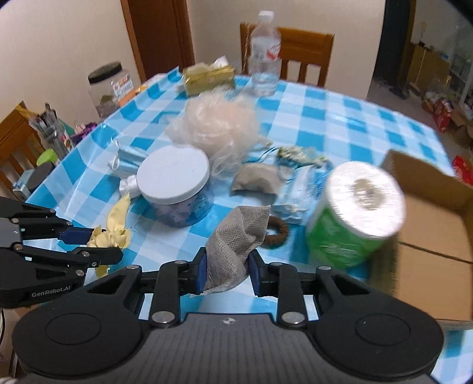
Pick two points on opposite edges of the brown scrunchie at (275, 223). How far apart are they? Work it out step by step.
Physical span ≈ 3.9 cm
Edges: (273, 246), (280, 218)
Span in the image = √((280 − 273)² + (246 − 218)²) = 29 px
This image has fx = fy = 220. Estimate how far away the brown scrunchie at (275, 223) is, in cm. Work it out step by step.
Depth = focal length × physical span / span in the image = 220 × 3.9 / 29 = 29.6 cm
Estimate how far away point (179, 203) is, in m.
0.27
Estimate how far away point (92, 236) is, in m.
0.19
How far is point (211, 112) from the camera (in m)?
0.29
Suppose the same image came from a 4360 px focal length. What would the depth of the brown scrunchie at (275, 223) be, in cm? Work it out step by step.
Depth = focal length × physical span / span in the image = 4360 × 3.9 / 29 = 586.3 cm
